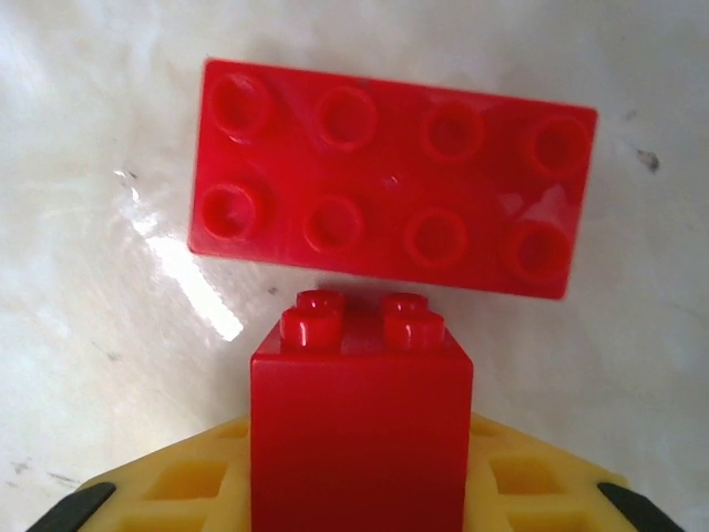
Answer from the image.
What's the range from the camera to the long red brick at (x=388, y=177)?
6.8 cm
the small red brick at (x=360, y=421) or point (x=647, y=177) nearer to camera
the small red brick at (x=360, y=421)
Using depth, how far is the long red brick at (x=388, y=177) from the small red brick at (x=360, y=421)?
3.6 cm
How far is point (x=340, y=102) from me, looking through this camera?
6.7 cm
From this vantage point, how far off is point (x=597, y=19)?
8.4 cm
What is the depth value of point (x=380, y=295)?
9.2 cm
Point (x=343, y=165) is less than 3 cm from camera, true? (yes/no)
no
